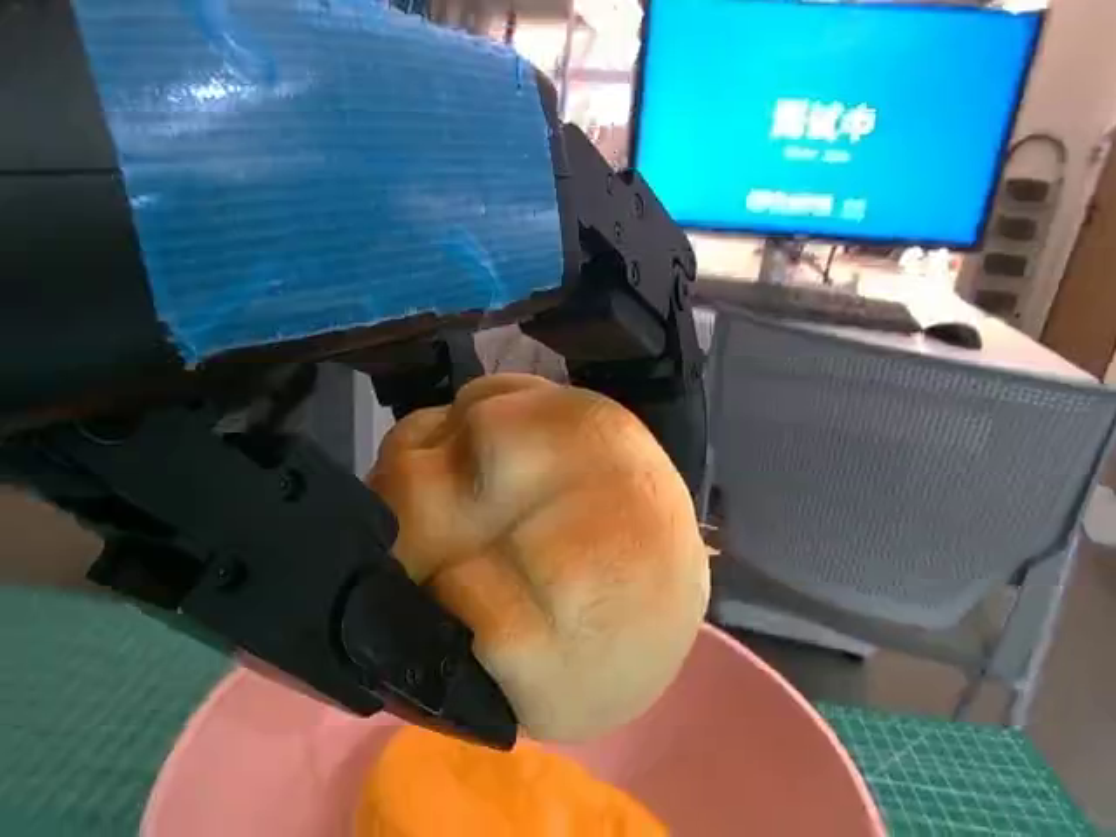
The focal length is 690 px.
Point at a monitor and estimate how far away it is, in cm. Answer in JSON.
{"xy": [815, 121], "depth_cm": 94.2}
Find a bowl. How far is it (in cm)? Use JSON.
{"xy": [734, 757], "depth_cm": 25.4}
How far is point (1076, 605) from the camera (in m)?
1.822
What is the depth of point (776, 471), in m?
0.852
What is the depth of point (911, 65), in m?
0.926
